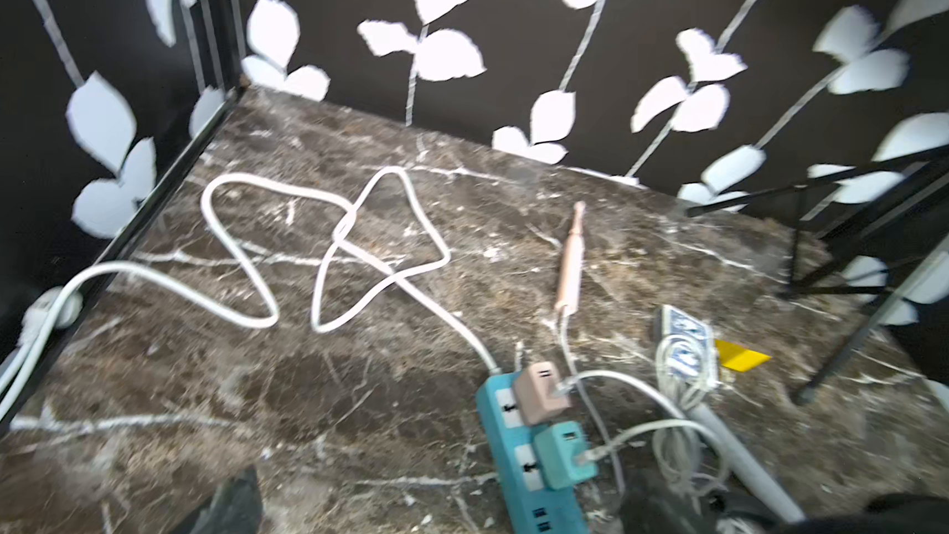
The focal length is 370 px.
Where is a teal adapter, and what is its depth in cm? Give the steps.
Pixel: (568, 455)
Endpoints: (540, 461), (588, 446)
Apparent size = sqrt((588 - 540)^2 + (461 - 446)^2) = 50 px
Physical size ≈ 4.0 cm
Depth = focal length * physical size / apparent size = 370 * 4.0 / 50 = 29.6 cm
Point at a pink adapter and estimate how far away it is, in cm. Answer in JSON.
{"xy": [542, 393], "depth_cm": 31.5}
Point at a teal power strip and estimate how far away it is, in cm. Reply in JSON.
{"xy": [545, 529], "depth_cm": 29.8}
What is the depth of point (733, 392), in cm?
46.6
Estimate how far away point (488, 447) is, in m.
0.353
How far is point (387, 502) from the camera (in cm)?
30.7
